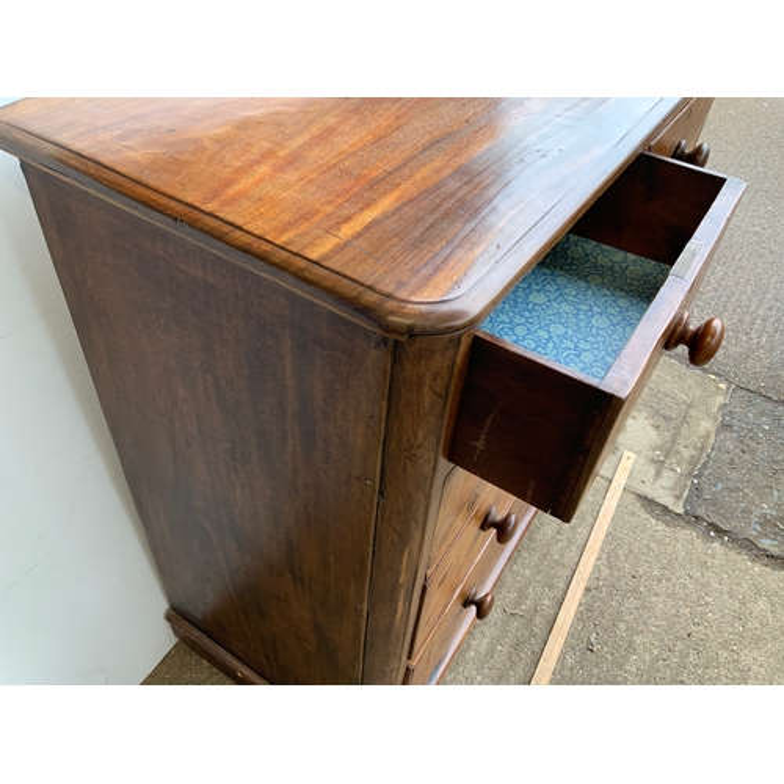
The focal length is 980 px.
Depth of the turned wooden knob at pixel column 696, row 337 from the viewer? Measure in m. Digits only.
1.1
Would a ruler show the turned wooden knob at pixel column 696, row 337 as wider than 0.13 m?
no
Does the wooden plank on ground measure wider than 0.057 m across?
no
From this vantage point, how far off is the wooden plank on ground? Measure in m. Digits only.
2.1
